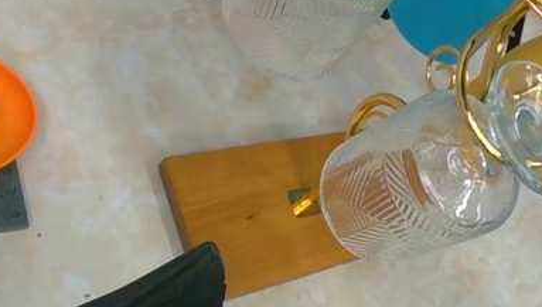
What is the depth value of the point at (252, 285), in millimetres?
Close to 489 millimetres.

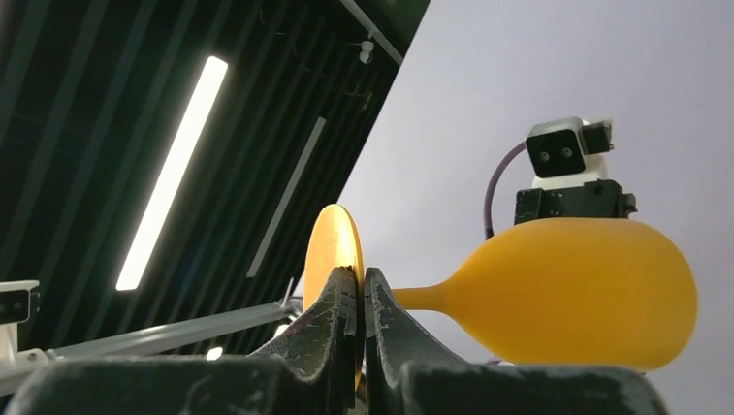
What is the depth value of the point at (431, 44), in millimetres?
Close to 941 millimetres.

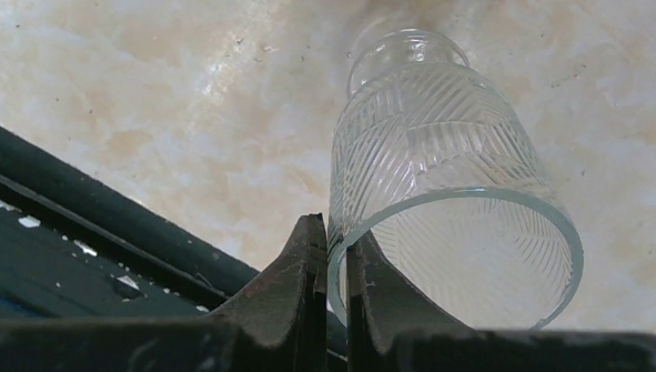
What is the depth value of the point at (641, 371), in millimetres?
Close to 31 millimetres.

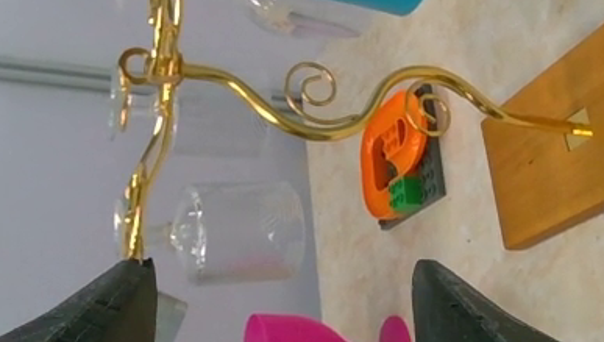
What is the depth value of the point at (556, 320), in millimetres?
Close to 526 millimetres.

